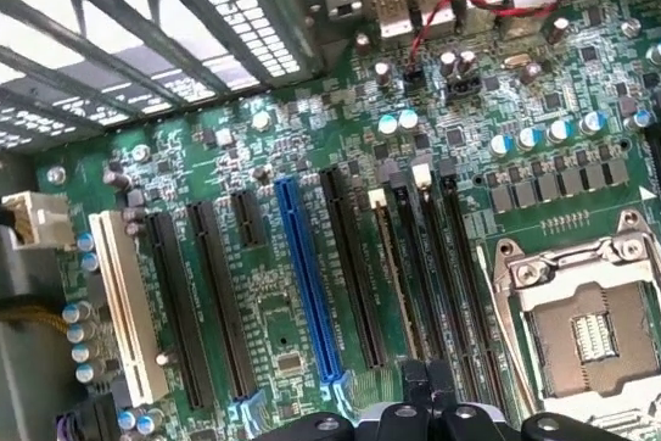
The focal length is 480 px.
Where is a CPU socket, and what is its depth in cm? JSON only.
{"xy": [597, 336], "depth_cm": 20.9}
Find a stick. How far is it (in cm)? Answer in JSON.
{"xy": [398, 295], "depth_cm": 21.2}
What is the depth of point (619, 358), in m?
0.208
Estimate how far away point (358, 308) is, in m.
0.204
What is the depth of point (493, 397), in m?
0.210
